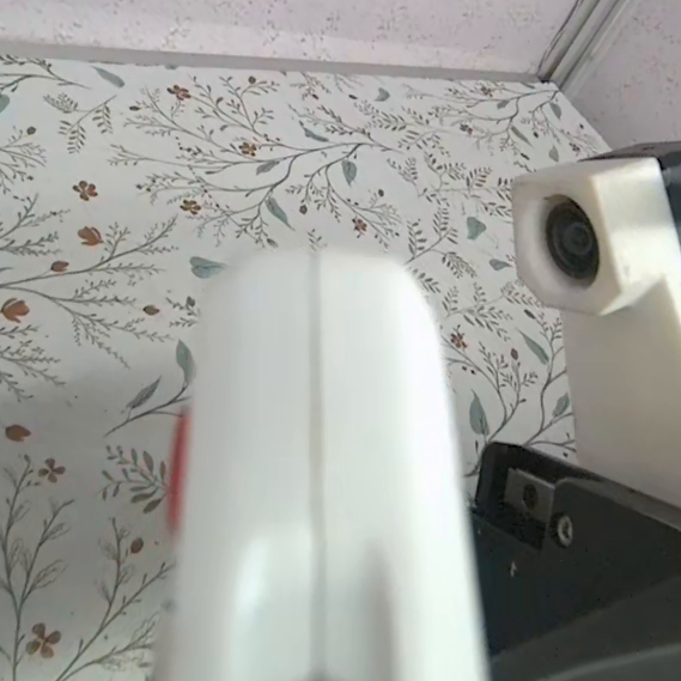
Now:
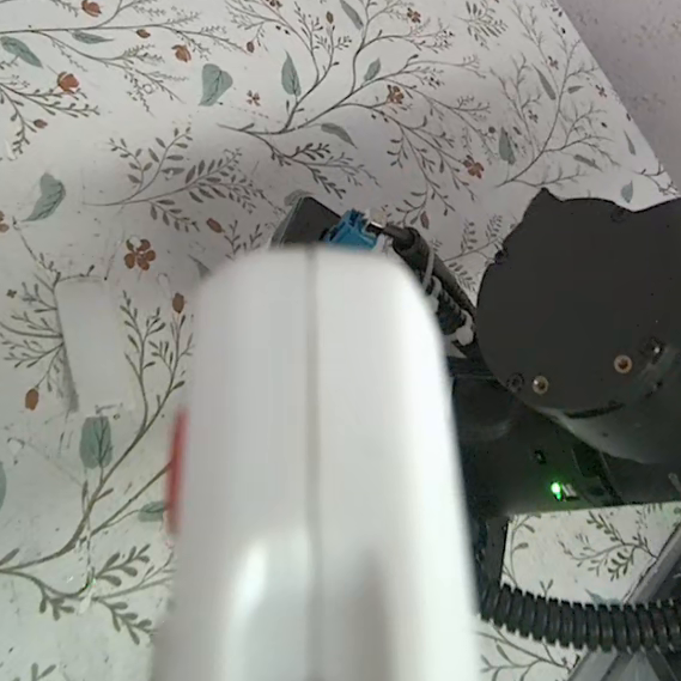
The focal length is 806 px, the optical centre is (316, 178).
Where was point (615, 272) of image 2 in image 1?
moved
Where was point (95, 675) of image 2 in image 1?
out of view
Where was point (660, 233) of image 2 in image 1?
moved
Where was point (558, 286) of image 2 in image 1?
moved
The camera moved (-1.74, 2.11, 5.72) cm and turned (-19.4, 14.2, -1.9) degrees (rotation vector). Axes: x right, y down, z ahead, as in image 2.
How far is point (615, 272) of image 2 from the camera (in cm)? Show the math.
Match in image 1: it moved, so can't triangulate
Depth ≈ 20.9 cm
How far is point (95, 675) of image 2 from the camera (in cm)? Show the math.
Match in image 1: out of view, so can't triangulate
Depth ≈ 29.8 cm
